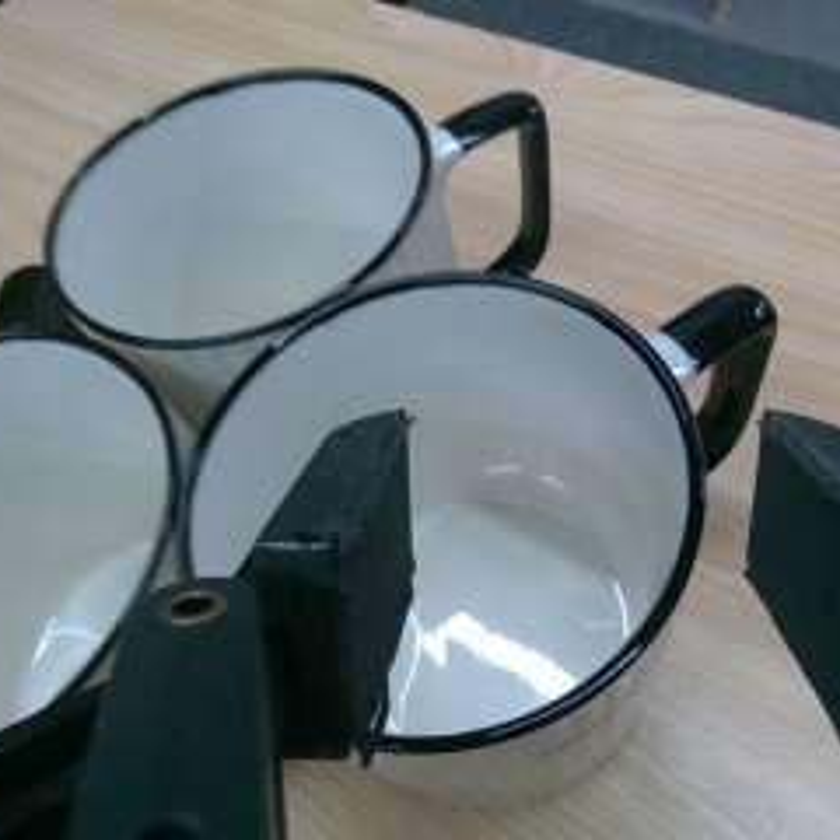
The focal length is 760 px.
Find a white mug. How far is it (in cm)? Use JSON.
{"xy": [257, 201], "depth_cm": 20.6}
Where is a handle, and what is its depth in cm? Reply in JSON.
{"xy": [509, 113], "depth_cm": 19.8}
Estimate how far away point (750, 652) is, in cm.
19.9
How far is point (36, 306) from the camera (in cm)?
17.3
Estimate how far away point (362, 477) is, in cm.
8.3
